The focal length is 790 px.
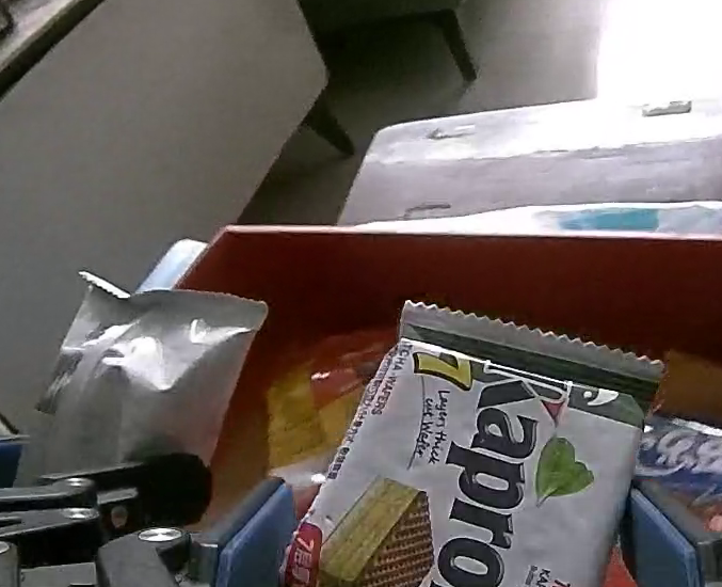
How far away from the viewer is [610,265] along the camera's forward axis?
29.4 centimetres

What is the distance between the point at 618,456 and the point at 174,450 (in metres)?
0.113

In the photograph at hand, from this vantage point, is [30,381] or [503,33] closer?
[30,381]

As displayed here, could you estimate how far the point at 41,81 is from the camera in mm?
577

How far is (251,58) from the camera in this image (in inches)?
32.37

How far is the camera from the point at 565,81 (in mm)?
1003

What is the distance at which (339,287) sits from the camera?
0.363 meters

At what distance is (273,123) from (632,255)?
2.075 feet

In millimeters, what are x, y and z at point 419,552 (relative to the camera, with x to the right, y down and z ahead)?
(8, 40, 118)

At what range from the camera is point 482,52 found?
112.9 cm

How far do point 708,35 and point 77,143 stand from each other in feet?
2.710

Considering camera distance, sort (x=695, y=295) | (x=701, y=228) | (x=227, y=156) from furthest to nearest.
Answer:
(x=227, y=156) > (x=701, y=228) > (x=695, y=295)

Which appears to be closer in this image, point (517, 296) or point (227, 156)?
point (517, 296)

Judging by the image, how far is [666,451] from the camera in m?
0.250

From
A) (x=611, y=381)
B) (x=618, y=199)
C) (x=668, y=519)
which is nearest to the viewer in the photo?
(x=668, y=519)

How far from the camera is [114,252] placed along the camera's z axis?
0.660 metres

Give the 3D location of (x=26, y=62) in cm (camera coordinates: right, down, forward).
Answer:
(-26.3, -17.7, 56.3)

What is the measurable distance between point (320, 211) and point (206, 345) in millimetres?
764

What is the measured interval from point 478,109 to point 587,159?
1.870 ft

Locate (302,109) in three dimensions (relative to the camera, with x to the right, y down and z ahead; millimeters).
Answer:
(-71, -213, 908)

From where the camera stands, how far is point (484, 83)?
3.479 feet

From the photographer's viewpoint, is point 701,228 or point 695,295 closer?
point 695,295

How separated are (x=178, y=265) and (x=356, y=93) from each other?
0.692 metres
